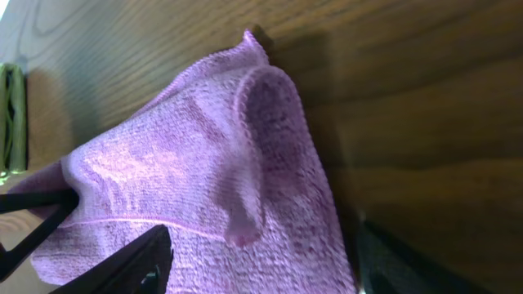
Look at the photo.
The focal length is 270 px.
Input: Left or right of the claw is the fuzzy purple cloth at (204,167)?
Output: left
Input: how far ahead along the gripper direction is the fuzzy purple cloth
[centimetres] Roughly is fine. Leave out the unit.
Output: 4
